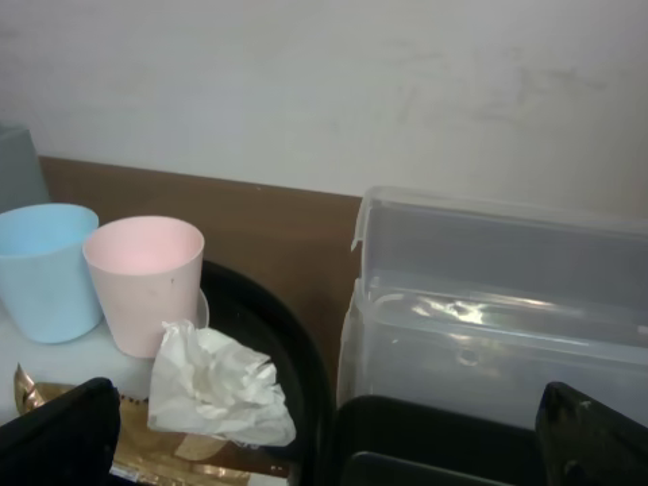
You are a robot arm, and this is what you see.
> Would a move to the left bring the gripper in line with the blue cup?
yes
> Along the gripper's axis, how far is the blue cup ahead of the jaws (cm)? Number only.
21.5
